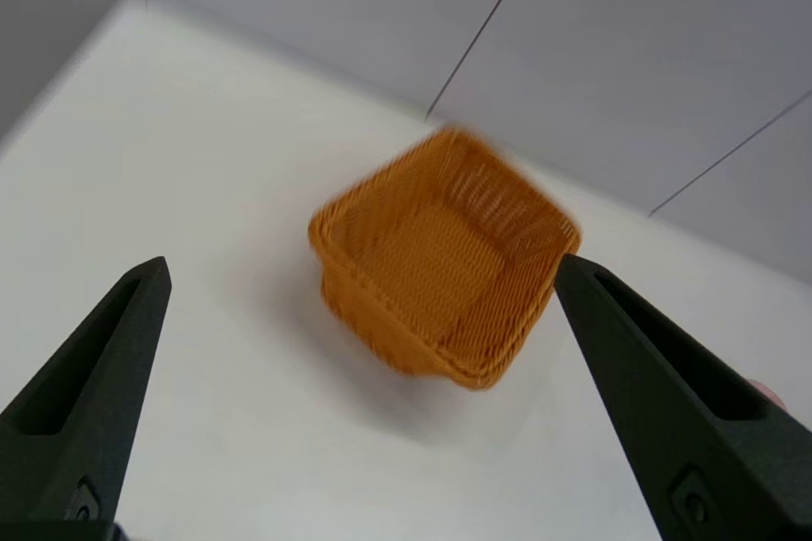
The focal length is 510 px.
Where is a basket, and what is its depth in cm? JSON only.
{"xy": [445, 254], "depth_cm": 55.8}
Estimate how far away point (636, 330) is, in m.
0.092
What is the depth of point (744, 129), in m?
0.672
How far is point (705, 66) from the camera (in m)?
0.603
